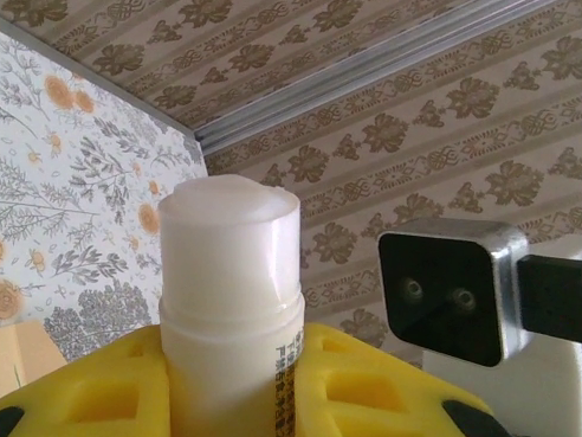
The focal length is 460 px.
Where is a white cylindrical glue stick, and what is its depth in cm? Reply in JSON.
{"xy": [233, 303], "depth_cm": 6.8}
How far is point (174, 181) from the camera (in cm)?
67.4
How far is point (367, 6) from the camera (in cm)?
64.4
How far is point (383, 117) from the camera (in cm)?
74.9
